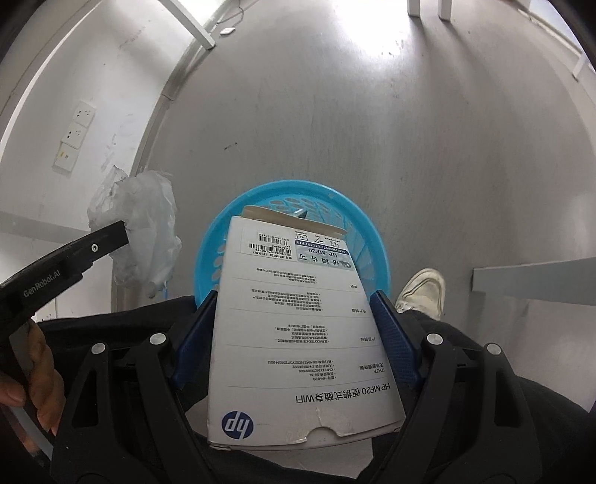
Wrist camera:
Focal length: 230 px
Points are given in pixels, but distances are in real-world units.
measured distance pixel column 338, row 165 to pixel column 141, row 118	0.852 m
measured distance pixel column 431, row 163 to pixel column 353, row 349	0.528 m
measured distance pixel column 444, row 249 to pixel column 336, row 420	0.478 m
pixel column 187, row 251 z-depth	0.638 m
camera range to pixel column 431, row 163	0.465 m
